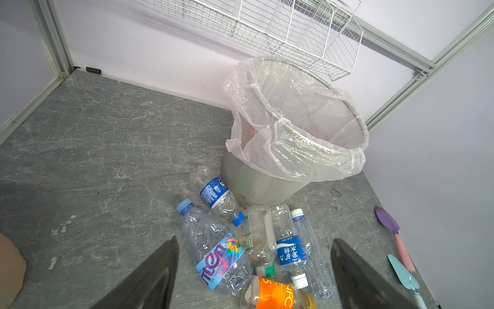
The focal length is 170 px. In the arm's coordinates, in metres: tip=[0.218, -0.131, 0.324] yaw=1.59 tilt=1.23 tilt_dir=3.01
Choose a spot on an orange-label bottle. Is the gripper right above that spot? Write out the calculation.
Orange-label bottle: at (276, 297)
Going straight down, the gripper lands at: (179, 300)
Error right in the picture ~ 0.157 m
Error up in the picture ~ 0.001 m
Picture right, in the arm's axes = (cos(yaw), sin(yaw)) = (cos(1.59), sin(1.59)) = (-0.019, 1.000)
Picture up, in the arm's axes = (-sin(yaw), cos(yaw)) = (-1.000, -0.019)
Move = error right * picture right + error up * picture up = 0.157 * (-0.019, 1.000) + 0.001 * (-1.000, -0.019) = (-0.004, 0.157) m
Goal = tip + move = (0.218, -0.131) + (-0.004, 0.157) = (0.214, 0.026) m
Distance to move = sqrt((-0.004)**2 + 0.157**2) = 0.157 m
Lined up (within 0.02 m)? 0.157 >= 0.02, so no
